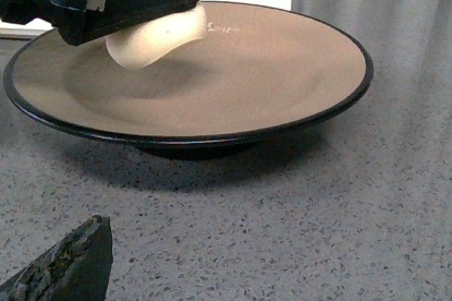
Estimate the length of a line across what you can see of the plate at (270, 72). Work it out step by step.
Physical size ≈ 20.3 cm
Edge pixels: (13, 101), (367, 54)
Size in pixels = sqrt((367 - 13)^2 + (101 - 54)^2) = 357 px
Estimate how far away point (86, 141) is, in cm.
27.1
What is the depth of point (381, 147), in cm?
27.1
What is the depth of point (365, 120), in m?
0.301
